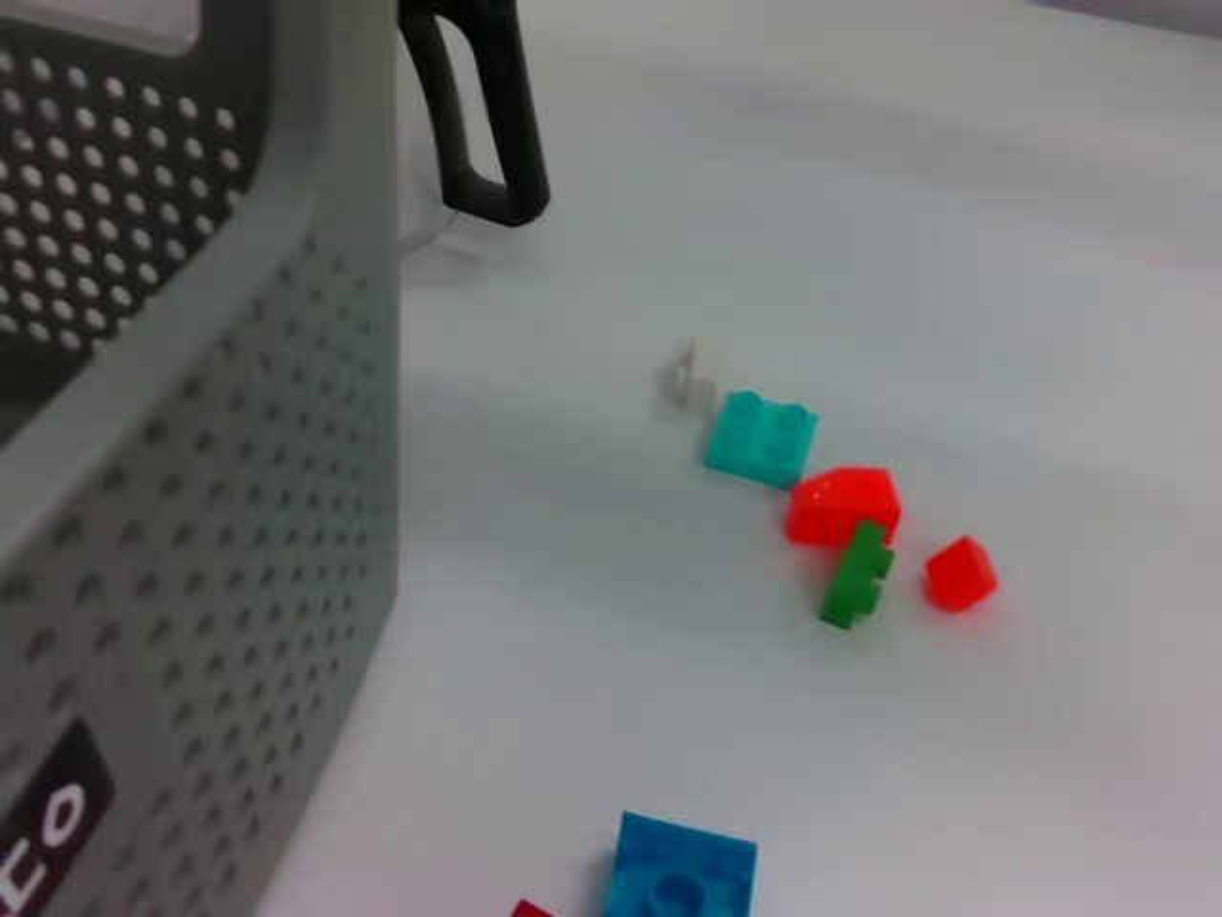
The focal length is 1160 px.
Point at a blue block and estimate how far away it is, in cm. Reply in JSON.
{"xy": [684, 870], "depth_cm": 26.1}
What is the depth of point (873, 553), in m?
0.33
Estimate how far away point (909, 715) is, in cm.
31.0
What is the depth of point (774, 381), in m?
0.41
